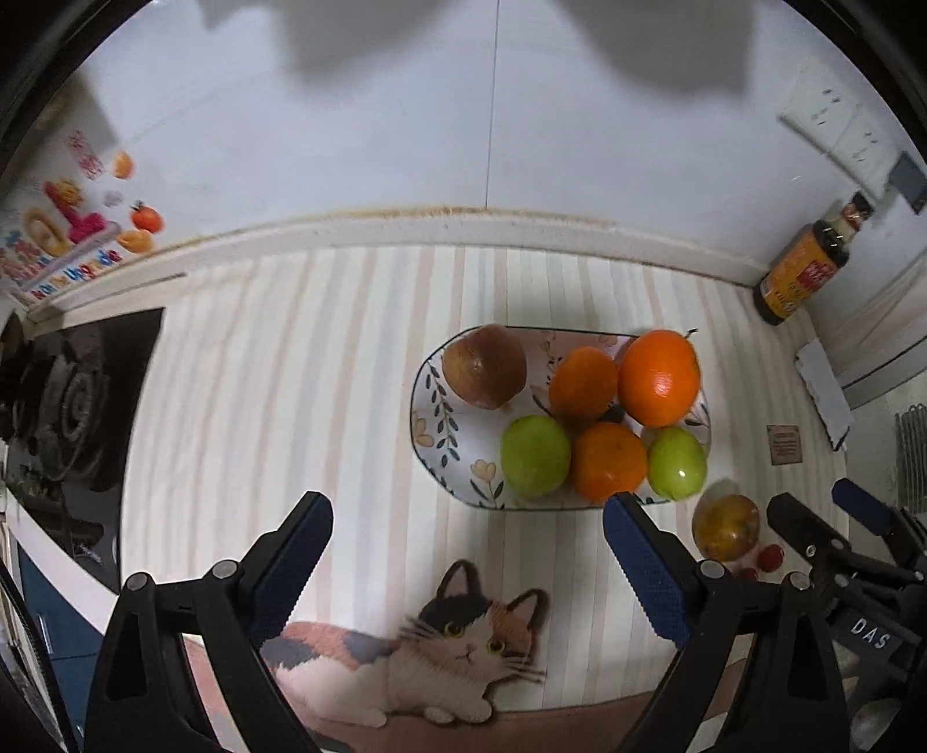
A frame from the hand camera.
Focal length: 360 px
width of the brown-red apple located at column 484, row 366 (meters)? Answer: ~0.064 meters
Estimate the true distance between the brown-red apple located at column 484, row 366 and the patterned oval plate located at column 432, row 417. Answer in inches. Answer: ~2.7 inches
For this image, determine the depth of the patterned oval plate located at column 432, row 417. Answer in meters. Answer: ~0.292 meters
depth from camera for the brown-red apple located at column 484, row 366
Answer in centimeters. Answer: ~25.5 centimeters
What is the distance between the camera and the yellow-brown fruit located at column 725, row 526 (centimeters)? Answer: ~22.7 centimeters
